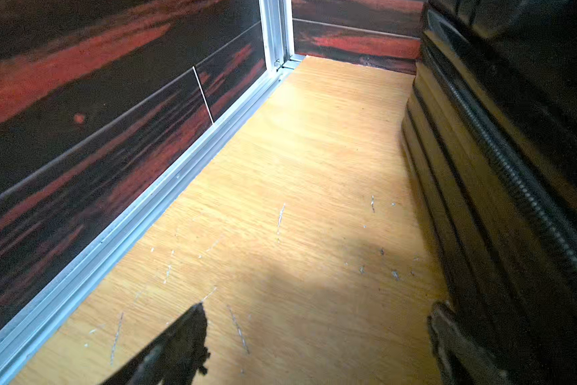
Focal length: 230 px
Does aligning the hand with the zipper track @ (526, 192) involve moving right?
yes
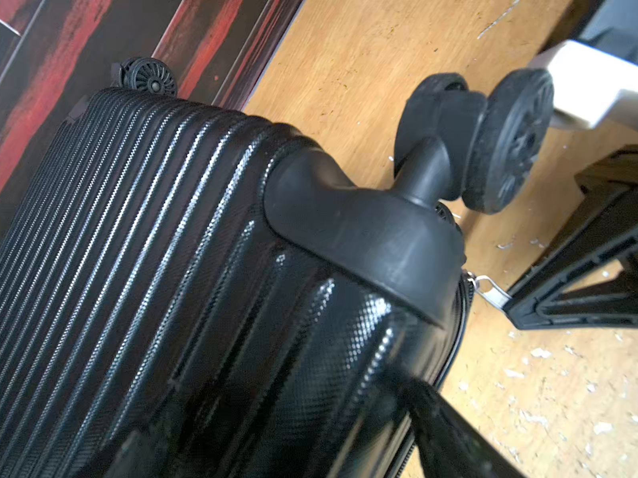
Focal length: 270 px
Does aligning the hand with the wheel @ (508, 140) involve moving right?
yes
